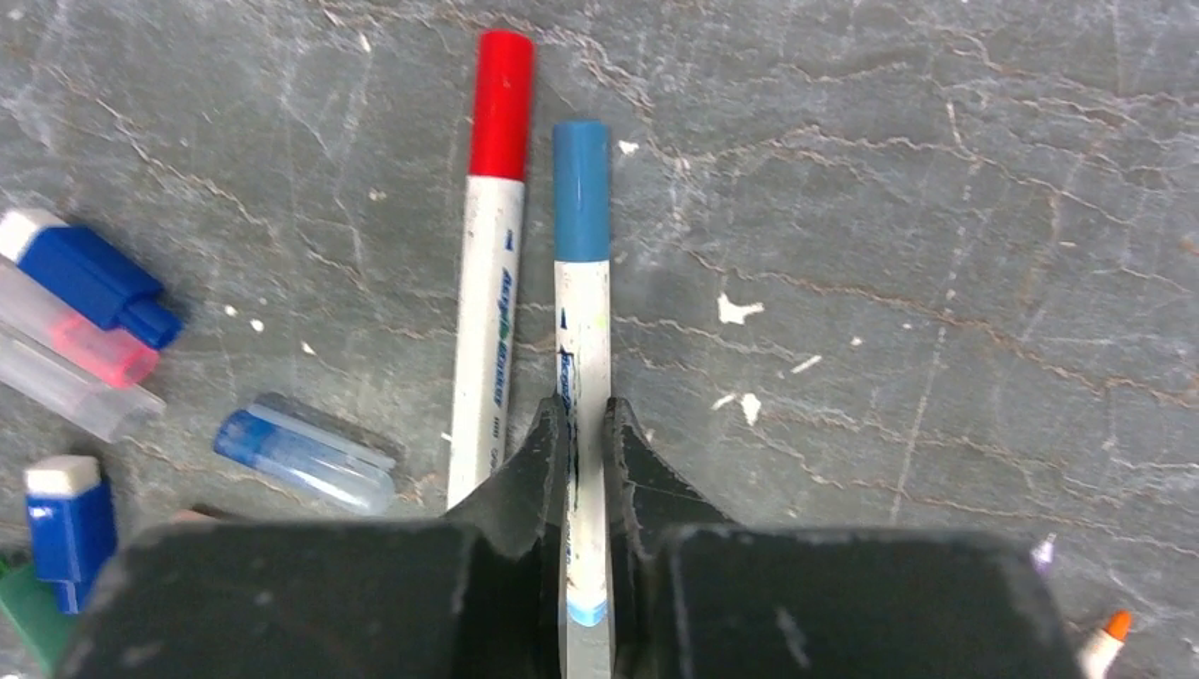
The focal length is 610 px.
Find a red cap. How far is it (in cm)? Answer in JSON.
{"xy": [505, 48], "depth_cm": 13.0}
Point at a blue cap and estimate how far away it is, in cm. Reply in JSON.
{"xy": [580, 135], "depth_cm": 13.2}
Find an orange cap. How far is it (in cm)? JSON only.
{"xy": [1117, 628], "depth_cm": 15.8}
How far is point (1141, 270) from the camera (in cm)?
14.5
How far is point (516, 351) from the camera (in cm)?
15.1
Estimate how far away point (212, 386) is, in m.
0.154
